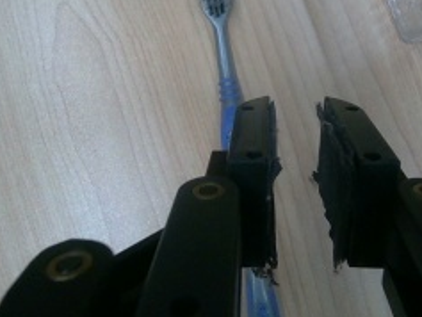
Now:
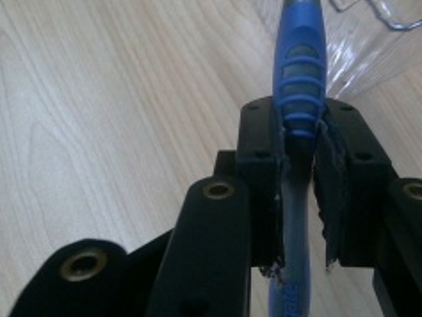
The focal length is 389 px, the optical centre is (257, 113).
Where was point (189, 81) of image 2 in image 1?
out of view
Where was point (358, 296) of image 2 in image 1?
hidden
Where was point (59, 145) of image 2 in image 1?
[91, 35]
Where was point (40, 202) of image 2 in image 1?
[65, 100]
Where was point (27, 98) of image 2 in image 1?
out of view
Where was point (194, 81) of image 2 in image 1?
out of view
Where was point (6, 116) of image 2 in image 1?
out of view
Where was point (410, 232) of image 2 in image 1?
on the gripper
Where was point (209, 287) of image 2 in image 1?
on the gripper
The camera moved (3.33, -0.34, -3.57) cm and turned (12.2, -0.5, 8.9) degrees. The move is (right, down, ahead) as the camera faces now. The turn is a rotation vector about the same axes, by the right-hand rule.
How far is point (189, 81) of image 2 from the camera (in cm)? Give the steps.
Match in image 1: out of view, so can't triangulate
Estimated depth: about 21.8 cm
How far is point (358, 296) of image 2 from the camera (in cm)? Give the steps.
Match in image 1: hidden, so can't triangulate
Estimated depth: about 19.2 cm
